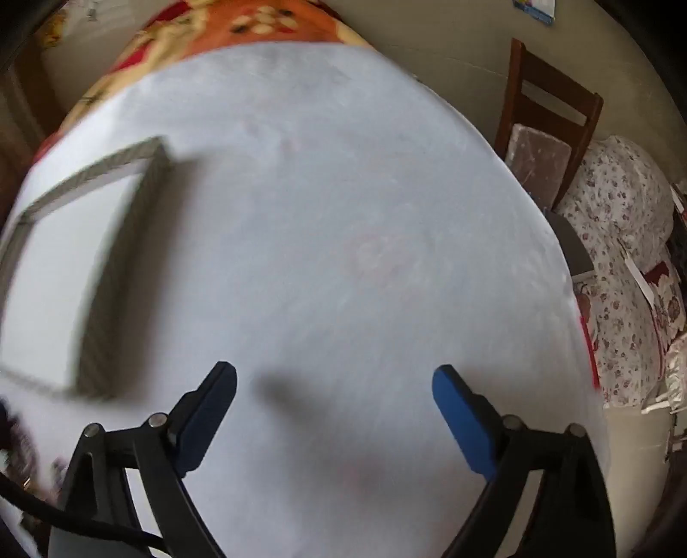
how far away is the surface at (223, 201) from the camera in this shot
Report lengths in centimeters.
17.0 cm

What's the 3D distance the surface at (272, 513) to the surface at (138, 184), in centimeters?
23.7 cm

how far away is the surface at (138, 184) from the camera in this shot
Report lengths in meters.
0.153 m

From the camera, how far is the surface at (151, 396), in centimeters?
11.3 cm

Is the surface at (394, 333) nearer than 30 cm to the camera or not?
yes

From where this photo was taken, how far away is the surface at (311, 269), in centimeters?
14.6 cm

